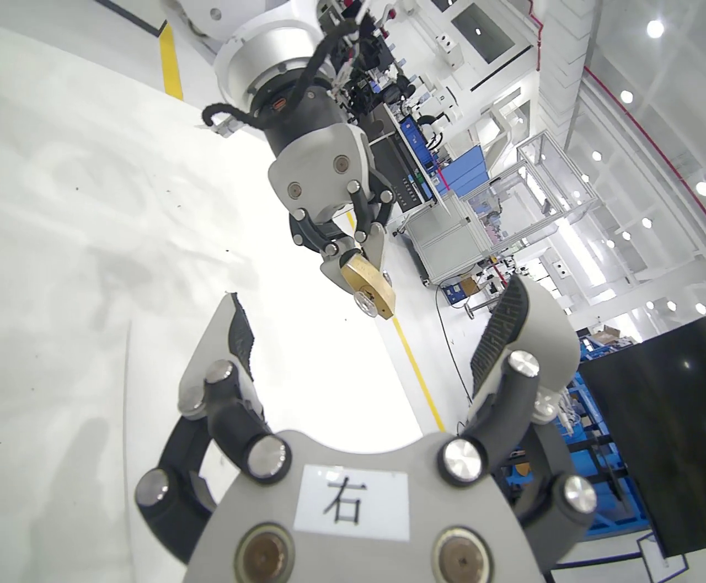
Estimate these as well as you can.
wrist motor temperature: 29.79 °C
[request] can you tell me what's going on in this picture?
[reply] a robot gripper is open over a white surface while another robot arm holds out a small brass-coloured object, with a bright lab or workshop in the background.
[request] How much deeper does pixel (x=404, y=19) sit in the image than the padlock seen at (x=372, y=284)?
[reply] 5.16 meters
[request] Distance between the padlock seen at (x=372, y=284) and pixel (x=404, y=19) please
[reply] 7.74 meters
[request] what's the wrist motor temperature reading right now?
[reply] the wrist motor temperature is 29.79 °c.
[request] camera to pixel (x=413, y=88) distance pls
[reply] 3.90 meters
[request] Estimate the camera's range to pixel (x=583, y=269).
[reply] 5.37 meters
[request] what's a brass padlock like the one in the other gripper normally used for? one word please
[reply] locking
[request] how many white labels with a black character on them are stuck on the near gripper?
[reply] there is one white label on it.
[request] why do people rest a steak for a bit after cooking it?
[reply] so it keeps its juices
